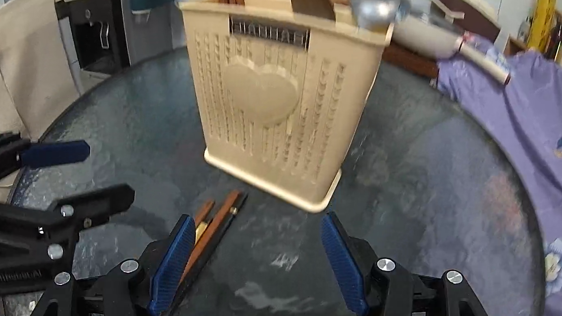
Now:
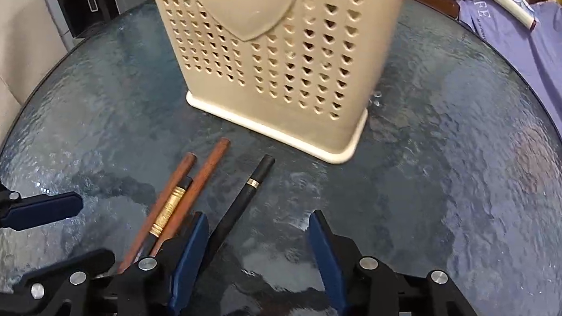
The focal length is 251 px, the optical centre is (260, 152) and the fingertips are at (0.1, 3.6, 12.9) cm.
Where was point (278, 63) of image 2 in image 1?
[279, 142]
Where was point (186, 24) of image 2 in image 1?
[216, 104]
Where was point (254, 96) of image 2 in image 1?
[260, 161]
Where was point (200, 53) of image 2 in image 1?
[223, 125]
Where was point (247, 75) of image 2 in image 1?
[256, 146]
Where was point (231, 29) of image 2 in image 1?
[250, 114]
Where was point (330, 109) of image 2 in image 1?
[311, 175]
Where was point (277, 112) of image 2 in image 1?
[274, 174]
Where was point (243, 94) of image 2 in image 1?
[251, 159]
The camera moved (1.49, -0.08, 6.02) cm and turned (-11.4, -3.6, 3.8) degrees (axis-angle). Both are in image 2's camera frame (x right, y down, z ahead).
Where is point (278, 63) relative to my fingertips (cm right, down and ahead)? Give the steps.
Same point in image 1: (279, 142)
Lens distortion: too large to triangulate
Estimated depth ~ 11.6 cm
Right of the camera ~ 0.9 cm
Down from the camera ~ -4.3 cm
From the fingertips = (right, down, depth) - fingertips = (0.9, -4.3, 11.6) - (0.1, 3.6, 12.9) = (0.8, -7.9, -1.3) cm
Between the fingers? no
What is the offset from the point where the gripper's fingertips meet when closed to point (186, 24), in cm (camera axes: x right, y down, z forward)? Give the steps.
Same point in image 1: (216, 104)
Lens distortion: too large to triangulate
Estimated depth ~ 12.3 cm
Right of the camera ~ -4.1 cm
Down from the camera ~ -7.2 cm
From the fingertips = (right, down, depth) - fingertips = (-4.1, -7.2, 12.3) - (0.1, 3.6, 12.9) = (-4.2, -10.8, -0.6) cm
Between the fingers? no
